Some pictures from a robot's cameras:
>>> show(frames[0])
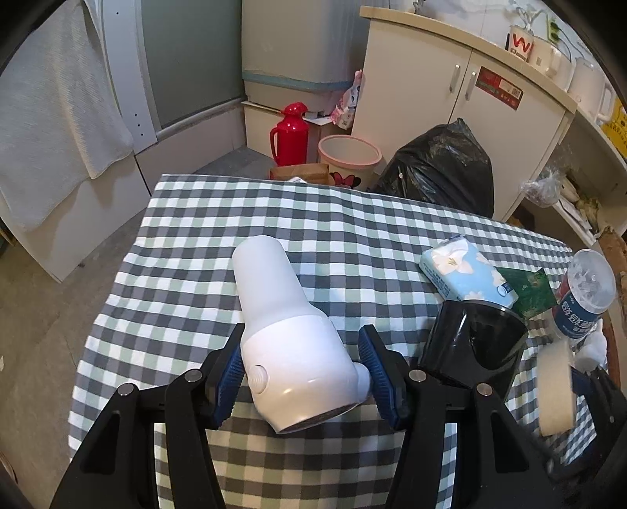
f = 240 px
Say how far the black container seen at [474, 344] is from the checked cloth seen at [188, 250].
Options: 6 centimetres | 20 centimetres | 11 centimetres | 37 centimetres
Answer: 20 centimetres
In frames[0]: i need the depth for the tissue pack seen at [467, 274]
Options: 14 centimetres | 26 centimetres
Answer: 14 centimetres
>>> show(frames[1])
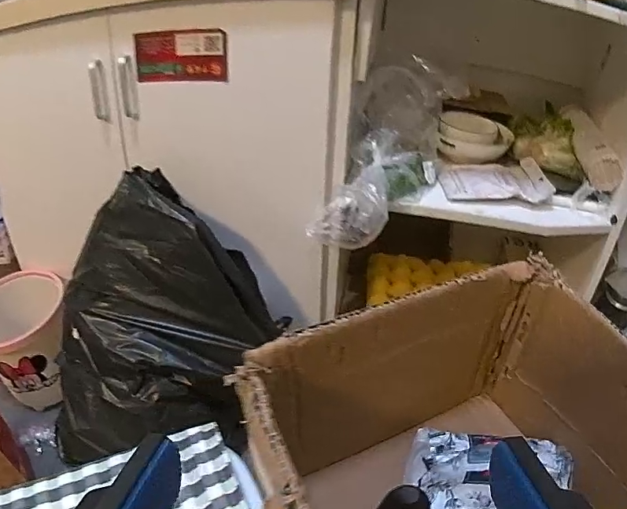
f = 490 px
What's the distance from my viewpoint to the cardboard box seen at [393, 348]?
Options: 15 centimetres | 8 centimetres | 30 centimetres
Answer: 30 centimetres
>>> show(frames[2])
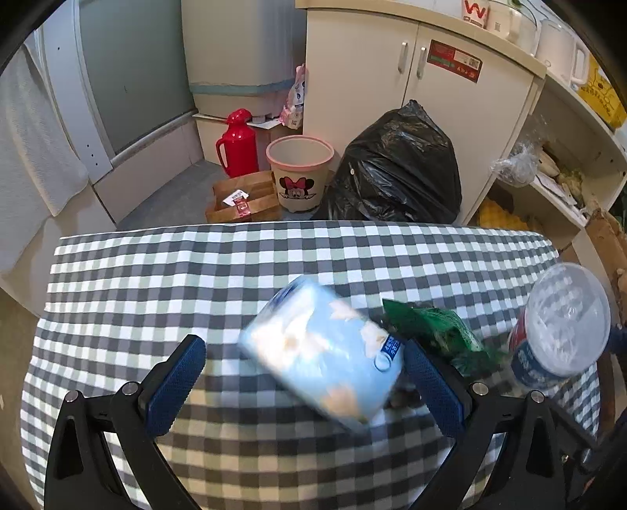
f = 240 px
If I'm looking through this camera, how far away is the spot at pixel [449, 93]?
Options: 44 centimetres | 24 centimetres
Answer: 44 centimetres
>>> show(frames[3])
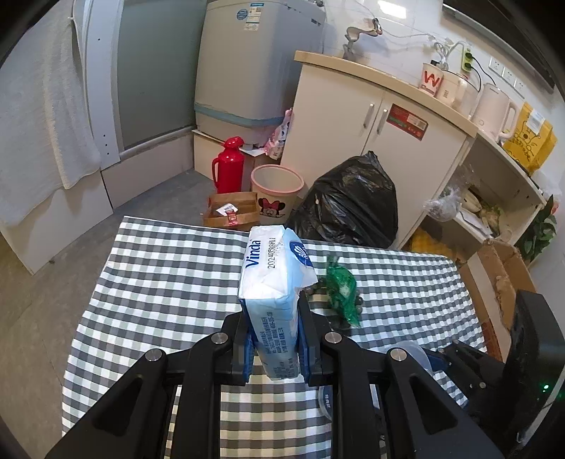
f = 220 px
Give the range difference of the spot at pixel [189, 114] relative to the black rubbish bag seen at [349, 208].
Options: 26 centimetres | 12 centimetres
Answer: 26 centimetres
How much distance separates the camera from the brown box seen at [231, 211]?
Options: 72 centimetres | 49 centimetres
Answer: 72 centimetres
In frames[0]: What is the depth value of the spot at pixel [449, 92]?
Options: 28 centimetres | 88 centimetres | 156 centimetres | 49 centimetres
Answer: 49 centimetres
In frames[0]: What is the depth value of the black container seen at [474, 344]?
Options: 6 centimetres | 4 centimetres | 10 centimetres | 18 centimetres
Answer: 10 centimetres
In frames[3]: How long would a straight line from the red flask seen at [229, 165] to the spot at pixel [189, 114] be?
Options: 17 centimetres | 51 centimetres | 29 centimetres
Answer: 51 centimetres
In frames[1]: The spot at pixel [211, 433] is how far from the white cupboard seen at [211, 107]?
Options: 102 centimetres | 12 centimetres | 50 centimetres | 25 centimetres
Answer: 50 centimetres
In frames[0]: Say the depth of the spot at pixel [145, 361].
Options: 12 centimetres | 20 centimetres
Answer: 12 centimetres
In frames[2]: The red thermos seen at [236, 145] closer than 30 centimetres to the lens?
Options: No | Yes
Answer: No
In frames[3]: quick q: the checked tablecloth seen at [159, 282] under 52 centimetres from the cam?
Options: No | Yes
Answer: Yes
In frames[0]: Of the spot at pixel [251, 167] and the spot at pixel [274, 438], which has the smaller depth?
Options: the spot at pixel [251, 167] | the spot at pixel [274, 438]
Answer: the spot at pixel [274, 438]
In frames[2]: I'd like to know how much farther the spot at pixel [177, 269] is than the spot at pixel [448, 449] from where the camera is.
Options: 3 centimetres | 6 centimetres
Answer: 6 centimetres
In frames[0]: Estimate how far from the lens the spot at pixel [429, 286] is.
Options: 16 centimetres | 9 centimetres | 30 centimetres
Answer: 16 centimetres
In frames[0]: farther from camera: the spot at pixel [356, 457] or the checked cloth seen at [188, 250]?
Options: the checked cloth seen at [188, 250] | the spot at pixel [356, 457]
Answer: the checked cloth seen at [188, 250]
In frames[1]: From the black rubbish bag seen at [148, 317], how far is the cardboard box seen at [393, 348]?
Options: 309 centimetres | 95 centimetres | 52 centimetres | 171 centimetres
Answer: 52 centimetres
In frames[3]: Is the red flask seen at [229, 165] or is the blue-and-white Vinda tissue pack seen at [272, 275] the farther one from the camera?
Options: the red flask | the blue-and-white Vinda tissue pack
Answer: the red flask
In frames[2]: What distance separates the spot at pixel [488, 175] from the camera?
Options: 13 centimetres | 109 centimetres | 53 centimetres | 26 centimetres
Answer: 53 centimetres
